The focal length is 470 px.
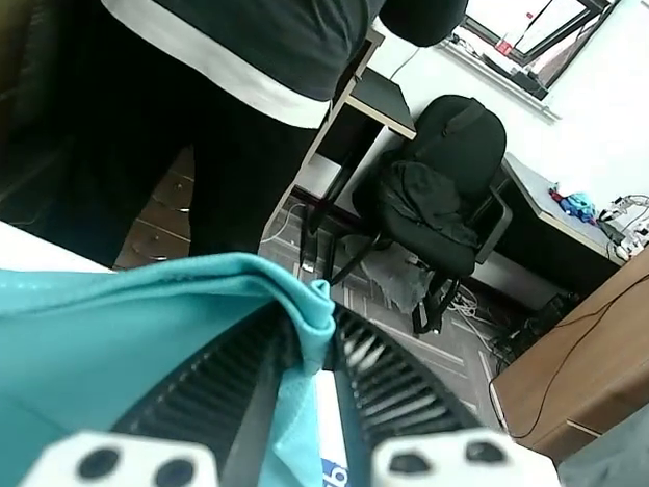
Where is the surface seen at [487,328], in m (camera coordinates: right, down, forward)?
(0.760, 0.396, 2.176)

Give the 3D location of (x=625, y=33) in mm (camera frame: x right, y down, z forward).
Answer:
(1145, -797, 1752)

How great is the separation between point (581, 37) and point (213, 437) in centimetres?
211.3

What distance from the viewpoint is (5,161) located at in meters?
1.525

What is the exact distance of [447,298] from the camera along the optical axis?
73.69 inches

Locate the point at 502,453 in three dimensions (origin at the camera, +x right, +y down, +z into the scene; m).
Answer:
(0.028, 0.033, 0.075)

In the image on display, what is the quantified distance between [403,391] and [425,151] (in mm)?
1813

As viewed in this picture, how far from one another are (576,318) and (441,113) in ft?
2.937

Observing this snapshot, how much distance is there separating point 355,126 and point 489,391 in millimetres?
1139

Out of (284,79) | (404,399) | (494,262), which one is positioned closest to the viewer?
(404,399)

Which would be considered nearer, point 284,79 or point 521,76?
point 284,79

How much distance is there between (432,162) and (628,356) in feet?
3.045

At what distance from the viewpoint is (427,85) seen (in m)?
1.924

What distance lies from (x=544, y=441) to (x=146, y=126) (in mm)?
1461

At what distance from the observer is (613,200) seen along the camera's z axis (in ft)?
6.813

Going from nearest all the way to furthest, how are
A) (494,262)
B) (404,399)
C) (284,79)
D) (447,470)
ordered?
1. (447,470)
2. (404,399)
3. (284,79)
4. (494,262)

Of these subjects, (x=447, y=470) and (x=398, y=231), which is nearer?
(x=447, y=470)

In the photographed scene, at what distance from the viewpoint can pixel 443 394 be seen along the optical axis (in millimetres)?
94

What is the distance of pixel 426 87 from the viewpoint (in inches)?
75.93

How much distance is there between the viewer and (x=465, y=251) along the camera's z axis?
1682mm

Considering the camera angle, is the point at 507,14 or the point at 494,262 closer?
the point at 507,14

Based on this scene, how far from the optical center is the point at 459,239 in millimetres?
1725

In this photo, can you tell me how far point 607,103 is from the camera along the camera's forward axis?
1887 millimetres
